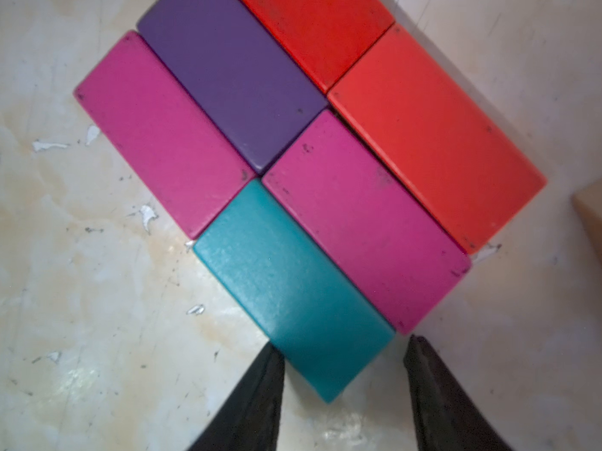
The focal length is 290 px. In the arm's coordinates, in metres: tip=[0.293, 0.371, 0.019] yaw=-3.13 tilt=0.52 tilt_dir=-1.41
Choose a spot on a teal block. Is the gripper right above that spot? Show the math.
Teal block: pixel (290, 286)
Spot straight below the gripper: (346, 355)
Gap right in the image ≈ -0.016 m
Gap up in the image ≈ 0.023 m
Image right, in the arm's axes = (cos(yaw), sin(yaw)) = (cos(-3.13), sin(-3.13)) = (-1.000, -0.012)
Image up, in the arm's axes = (-sin(yaw), cos(yaw)) = (0.012, -1.000)
Move = gap right × image right + gap up × image up = -0.016 × (-1.000, -0.012) + 0.023 × (0.012, -1.000) = (0.016, -0.023) m
Goal = tip + move = (0.293, 0.371) + (0.016, -0.023) = (0.309, 0.348) m
Length of the move = √(0.016² + (-0.023)²) = 0.028 m
Lined up (within 0.02 m)? 0.028 ≥ 0.02, so no
